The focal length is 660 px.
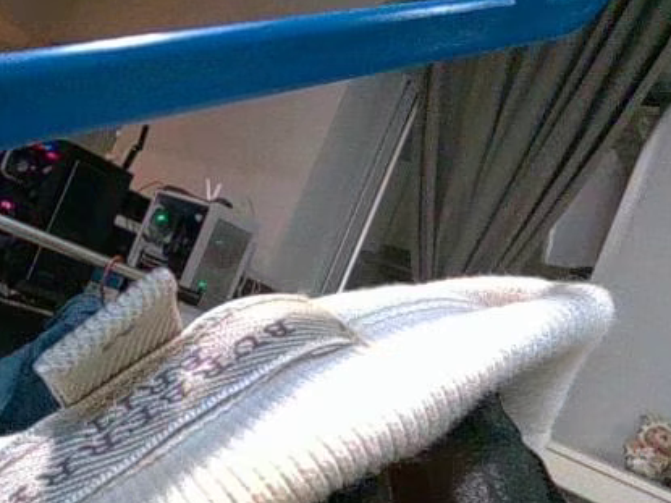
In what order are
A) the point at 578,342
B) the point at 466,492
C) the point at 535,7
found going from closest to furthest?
the point at 466,492 < the point at 578,342 < the point at 535,7

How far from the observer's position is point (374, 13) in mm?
111

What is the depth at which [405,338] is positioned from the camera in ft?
0.247

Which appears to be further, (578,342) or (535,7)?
(535,7)

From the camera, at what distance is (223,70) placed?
10.1 cm

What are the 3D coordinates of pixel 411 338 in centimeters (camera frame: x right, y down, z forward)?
(0.9, 1.0, 7.5)

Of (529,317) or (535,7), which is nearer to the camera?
(529,317)

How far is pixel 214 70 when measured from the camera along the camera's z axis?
0.100 m

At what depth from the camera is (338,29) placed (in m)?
0.108

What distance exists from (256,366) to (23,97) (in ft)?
0.163

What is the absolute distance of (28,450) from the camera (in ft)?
0.265

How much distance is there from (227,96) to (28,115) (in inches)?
1.14

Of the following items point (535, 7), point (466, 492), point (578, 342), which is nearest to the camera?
point (466, 492)

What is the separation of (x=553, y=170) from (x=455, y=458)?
1725mm

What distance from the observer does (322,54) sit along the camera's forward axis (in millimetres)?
108

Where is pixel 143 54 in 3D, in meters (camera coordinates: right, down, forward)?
(-0.028, -0.028, 0.095)

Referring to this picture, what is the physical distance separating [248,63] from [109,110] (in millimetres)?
22

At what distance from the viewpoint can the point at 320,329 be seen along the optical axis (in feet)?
0.253

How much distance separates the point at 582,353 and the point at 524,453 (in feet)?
0.085

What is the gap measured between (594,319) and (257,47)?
0.207 feet

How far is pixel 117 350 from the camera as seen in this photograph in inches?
3.10

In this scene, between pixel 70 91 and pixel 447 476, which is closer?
pixel 447 476

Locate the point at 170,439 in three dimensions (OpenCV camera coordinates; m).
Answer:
(-0.017, 0.020, 0.067)
